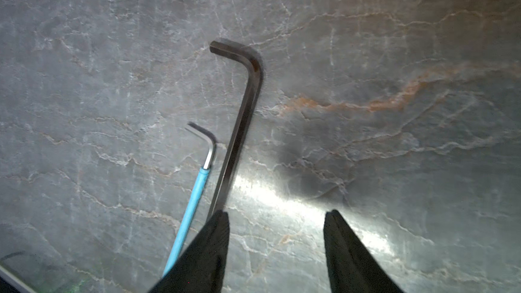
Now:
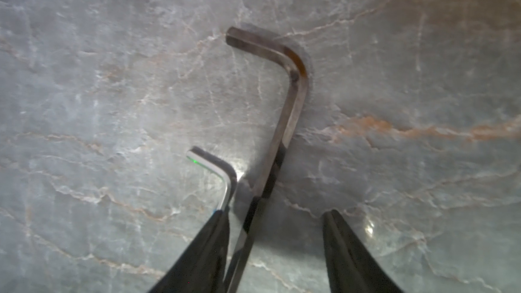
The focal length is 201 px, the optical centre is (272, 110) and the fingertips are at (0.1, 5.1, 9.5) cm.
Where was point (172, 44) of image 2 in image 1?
[178, 53]
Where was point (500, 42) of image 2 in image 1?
[382, 44]
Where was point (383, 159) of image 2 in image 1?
[313, 126]
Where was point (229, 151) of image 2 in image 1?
[213, 124]
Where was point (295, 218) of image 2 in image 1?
[257, 171]
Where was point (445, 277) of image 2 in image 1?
[359, 212]
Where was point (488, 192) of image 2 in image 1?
[383, 147]
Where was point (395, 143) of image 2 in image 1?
[320, 114]
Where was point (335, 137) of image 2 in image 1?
[281, 112]
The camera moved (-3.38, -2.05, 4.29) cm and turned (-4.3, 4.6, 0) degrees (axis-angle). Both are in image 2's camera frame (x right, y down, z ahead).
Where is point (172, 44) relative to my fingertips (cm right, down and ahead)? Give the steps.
Match in image 1: (178, 53)
Lens distortion: small
Corrected for the turn = (178, 53) rotated by (4.3, -4.6, 0) degrees = (155, 33)
Parallax in x = 155 - 172 = -17 px
Pixels from centre = 155 - 272 = -117 px
Depth = (focal length * move right - pixels from centre * move ahead) / parallax = (201 * (-3.38) - (-117) * 4.29) / (-17) = (-679.38 - (-501.93)) / (-17) = -177.45 / (-17) = 10.4 cm
Right of the camera ≈ -5.2 cm
Down from the camera ≈ -3.2 cm
Offset = (right, down, depth) - fingertips = (-5.2, -3.2, 10.4) - (0.1, 5.1, 9.5) = (-5.3, -8.3, 0.9) cm
Would the fingertips close on that exact spot? no
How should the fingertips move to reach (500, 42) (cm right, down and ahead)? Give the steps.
Match in image 1: (382, 44)
Lens distortion: small
Corrected for the turn = (382, 44) rotated by (4.3, -4.6, 0) degrees = (365, 30)
Parallax in x = 365 - 500 = -135 px
Pixels from centre = 365 - 272 = 93 px
Depth = (focal length * move right - pixels from centre * move ahead) / parallax = (201 * (-3.38) - 93 * 4.29) / (-135) = (-679.38 - 398.97) / (-135) = -1078.35 / (-135) = 8.0 cm
Right of the camera ≈ 9.1 cm
Down from the camera ≈ -2.5 cm
Offset = (right, down, depth) - fingertips = (9.1, -2.5, 8.0) - (0.1, 5.1, 9.5) = (9.0, -7.6, -1.5) cm
Would the fingertips close on that exact spot? no
